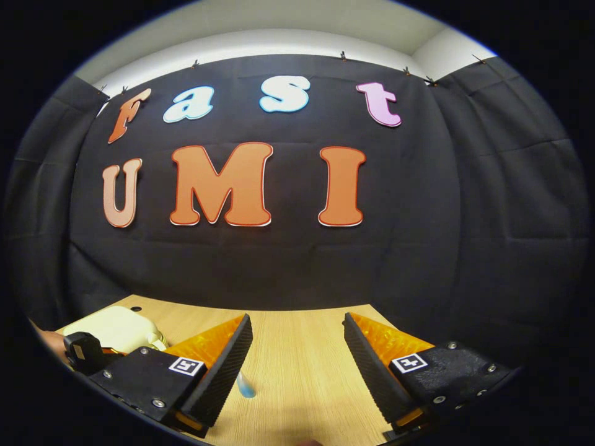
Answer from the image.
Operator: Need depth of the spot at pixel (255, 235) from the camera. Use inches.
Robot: 25.9 in or so.
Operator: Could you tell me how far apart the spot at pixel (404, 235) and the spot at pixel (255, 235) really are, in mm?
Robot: The distance is about 568 mm.
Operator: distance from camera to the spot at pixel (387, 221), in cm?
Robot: Around 69.4 cm.
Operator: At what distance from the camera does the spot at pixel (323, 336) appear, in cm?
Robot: It's roughly 53.5 cm from the lens.
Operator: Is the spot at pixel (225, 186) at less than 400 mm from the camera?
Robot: No
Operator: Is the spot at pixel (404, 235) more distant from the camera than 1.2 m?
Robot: No
